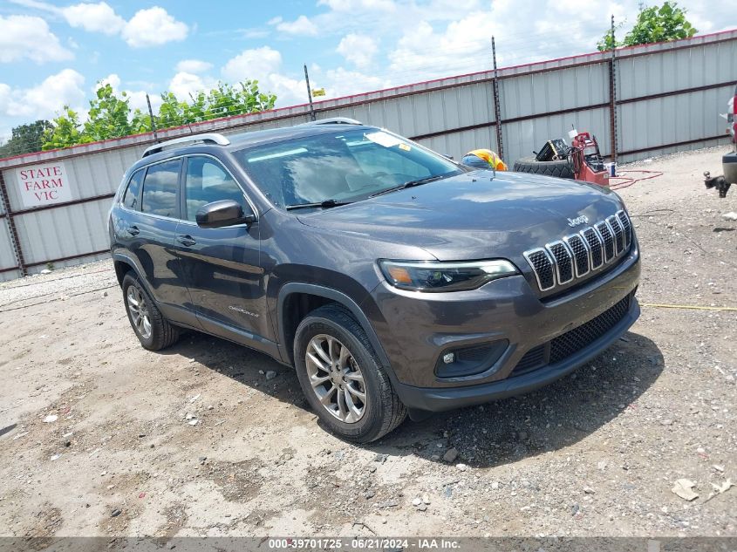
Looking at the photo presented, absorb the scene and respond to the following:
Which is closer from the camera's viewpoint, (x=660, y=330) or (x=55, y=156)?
(x=660, y=330)

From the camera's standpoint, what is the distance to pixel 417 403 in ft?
10.2

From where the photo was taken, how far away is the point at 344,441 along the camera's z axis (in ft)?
12.0

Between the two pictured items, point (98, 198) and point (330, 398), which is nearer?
point (330, 398)

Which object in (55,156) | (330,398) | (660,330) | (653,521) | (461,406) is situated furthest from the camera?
(55,156)

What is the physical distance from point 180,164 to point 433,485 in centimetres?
314

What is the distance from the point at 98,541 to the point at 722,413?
331 centimetres

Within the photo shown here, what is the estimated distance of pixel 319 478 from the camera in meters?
3.34

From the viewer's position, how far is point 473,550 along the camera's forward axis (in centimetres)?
259

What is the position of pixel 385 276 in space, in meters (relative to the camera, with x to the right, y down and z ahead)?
(0.09, 0.00, 3.07)

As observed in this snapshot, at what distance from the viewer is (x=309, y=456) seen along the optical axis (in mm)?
3578

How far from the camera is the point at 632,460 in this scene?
300cm

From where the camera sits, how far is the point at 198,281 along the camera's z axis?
4492 mm

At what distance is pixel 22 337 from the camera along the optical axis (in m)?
7.58

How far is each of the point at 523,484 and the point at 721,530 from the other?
2.73 ft

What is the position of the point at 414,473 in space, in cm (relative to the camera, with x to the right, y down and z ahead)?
(24, 103, 321)

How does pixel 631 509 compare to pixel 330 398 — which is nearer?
pixel 631 509

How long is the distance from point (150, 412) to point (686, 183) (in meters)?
9.75

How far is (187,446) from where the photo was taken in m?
3.99

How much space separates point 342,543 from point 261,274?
1675 millimetres

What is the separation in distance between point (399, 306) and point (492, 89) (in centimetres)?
1402

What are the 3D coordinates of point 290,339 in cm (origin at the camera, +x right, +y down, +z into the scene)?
(-49, 39, 382)

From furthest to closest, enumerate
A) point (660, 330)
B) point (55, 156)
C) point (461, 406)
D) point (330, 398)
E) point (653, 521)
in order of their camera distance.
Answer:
point (55, 156) > point (660, 330) > point (330, 398) > point (461, 406) > point (653, 521)
